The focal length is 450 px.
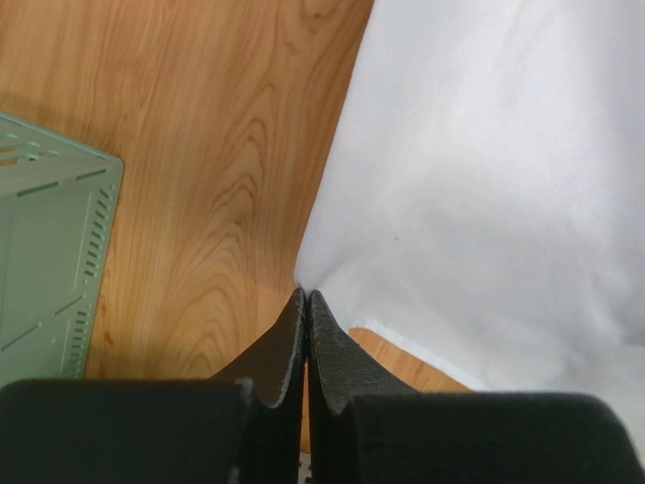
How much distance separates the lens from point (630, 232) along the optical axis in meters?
0.211

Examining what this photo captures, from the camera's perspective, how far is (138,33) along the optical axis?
223mm

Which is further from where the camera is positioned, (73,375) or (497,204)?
(73,375)

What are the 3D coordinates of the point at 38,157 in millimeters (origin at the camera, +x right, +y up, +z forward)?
(-137, 41, 209)

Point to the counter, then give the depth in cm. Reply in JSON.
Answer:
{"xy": [205, 151], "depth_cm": 23.7}

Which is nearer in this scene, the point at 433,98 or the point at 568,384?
the point at 433,98

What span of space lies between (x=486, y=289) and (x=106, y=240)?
214mm

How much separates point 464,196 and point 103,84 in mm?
195

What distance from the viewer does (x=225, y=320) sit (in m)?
0.268

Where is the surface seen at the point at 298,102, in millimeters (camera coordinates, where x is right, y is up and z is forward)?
(-12, 69, 222)

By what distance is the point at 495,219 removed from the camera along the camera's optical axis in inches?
8.57

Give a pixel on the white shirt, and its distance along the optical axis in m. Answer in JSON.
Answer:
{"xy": [535, 182], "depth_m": 0.212}

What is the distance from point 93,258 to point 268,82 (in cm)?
14.1

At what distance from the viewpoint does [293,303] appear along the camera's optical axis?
0.427 feet

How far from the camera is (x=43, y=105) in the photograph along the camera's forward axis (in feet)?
0.793

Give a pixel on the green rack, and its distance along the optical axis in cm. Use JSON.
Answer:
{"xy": [19, 254], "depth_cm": 18.9}

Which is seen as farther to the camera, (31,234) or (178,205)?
(178,205)

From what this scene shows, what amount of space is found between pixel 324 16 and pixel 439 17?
0.053m

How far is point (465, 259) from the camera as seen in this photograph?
22.4 centimetres

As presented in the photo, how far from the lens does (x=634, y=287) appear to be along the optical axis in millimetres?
217
